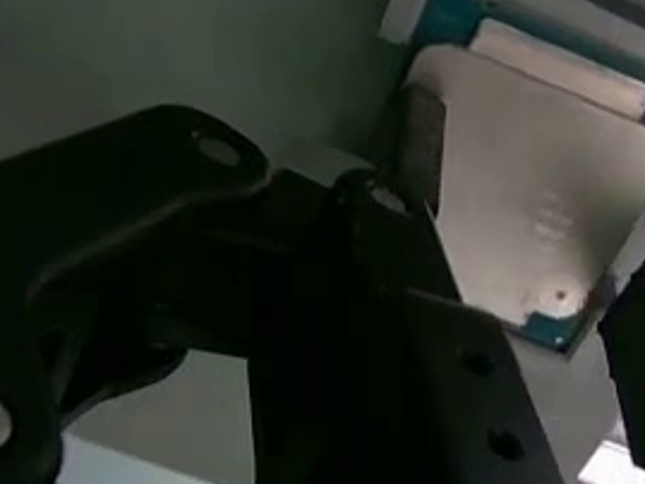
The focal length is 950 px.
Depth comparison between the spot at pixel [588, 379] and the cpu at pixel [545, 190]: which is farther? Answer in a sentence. Between the spot at pixel [588, 379] and the cpu at pixel [545, 190], the greater distance from the camera belongs to the spot at pixel [588, 379].
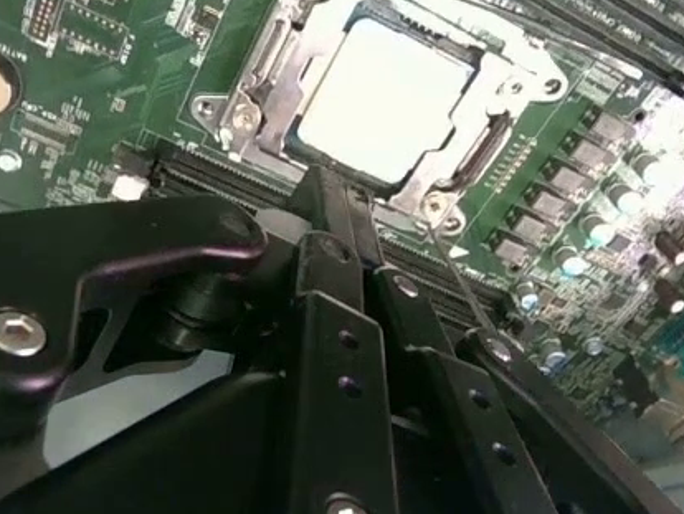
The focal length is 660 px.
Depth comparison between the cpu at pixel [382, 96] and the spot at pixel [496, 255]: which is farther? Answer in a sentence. Between the cpu at pixel [382, 96] and the spot at pixel [496, 255], the greater distance from the camera belongs to the spot at pixel [496, 255].
